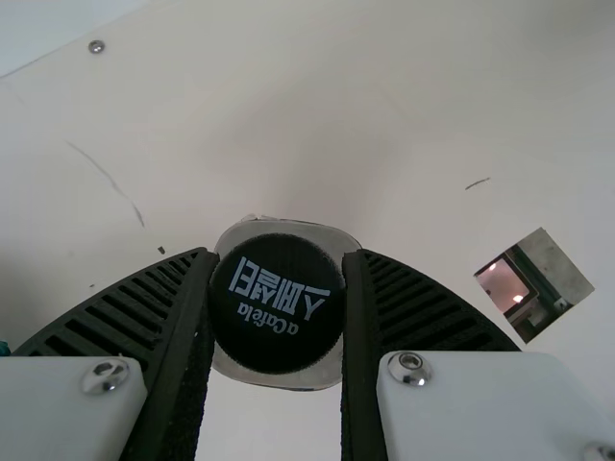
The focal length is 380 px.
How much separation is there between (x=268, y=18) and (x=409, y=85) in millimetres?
148

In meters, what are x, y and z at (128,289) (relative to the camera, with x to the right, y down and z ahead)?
(-0.047, 0.017, 0.098)

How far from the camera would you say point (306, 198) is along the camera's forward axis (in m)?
0.303

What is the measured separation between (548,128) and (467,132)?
70mm

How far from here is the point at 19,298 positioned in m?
0.283

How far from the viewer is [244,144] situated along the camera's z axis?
316 mm

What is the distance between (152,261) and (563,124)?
36.1cm

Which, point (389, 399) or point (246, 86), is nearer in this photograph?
point (389, 399)

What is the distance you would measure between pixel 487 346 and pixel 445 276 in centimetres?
21.4

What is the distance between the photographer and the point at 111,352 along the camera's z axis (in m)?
0.080

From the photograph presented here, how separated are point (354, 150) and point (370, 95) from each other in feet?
0.182

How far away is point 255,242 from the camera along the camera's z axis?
0.348 ft

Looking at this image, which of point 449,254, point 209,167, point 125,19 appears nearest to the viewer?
point 449,254

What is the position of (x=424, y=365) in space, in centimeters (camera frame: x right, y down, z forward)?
(2.1, 2.6, 6.8)

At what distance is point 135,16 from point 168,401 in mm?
391

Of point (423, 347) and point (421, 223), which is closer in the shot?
point (423, 347)

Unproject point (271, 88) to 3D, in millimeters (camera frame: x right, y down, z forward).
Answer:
(-32, -120, 331)

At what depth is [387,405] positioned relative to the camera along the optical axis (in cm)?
6.2

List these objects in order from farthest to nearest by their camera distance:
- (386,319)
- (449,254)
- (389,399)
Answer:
(449,254) → (386,319) → (389,399)

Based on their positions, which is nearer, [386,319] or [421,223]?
[386,319]

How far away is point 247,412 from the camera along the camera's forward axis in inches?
10.26

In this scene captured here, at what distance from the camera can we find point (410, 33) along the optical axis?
0.346m

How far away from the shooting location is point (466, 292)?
28.1cm
